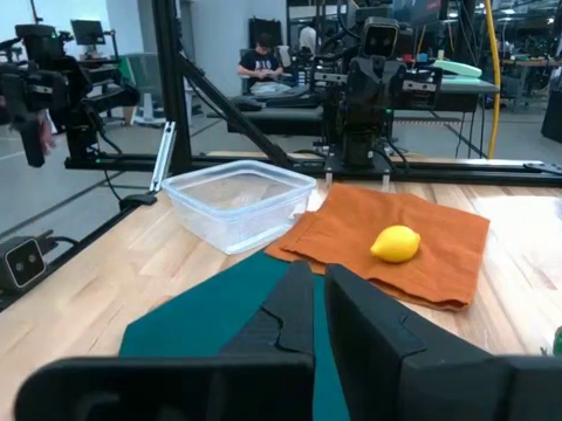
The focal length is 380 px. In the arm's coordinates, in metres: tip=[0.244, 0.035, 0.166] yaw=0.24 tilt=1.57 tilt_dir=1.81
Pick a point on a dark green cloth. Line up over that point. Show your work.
Dark green cloth: pixel (189, 328)
Spot straight below the gripper: below the picture
Gap right in the picture ≈ -0.089 m
Gap up in the picture ≈ 0.196 m
Picture right, in the arm's axes = (cos(yaw), sin(yaw)) = (cos(0.24), sin(0.24)) = (0.971, 0.238)
Picture up, in the arm's axes = (-sin(yaw), cos(yaw)) = (-0.238, 0.971)
Move = gap right · picture right + gap up · picture up = -0.089 · (0.971, 0.238) + 0.196 · (-0.238, 0.971) = (-0.133, 0.169) m
Target = tip + move = (0.244, 0.035) + (-0.133, 0.169) = (0.111, 0.204) m
Distance to move = √((-0.133)² + 0.169²) = 0.215 m
Lined up to begin with (within 0.02 m)? 0.215 ≥ 0.02, so no
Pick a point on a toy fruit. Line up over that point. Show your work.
Toy fruit: pixel (395, 247)
Spot straight below the gripper: below the picture
Gap right in the picture ≈ 0.129 m
Gap up in the picture ≈ 0.298 m
Picture right, in the arm's axes = (cos(yaw), sin(yaw)) = (cos(0.24), sin(0.24)) = (0.971, 0.238)
Picture up, in the arm's axes = (-sin(yaw), cos(yaw)) = (-0.238, 0.971)
Move = gap right · picture right + gap up · picture up = 0.129 · (0.971, 0.238) + 0.298 · (-0.238, 0.971) = (0.054, 0.320) m
Target = tip + move = (0.244, 0.035) + (0.054, 0.320) = (0.298, 0.355) m
Distance to move = √(0.054² + 0.320²) = 0.325 m
Lined up to begin with (within 0.02 m)? 0.325 ≥ 0.02, so no
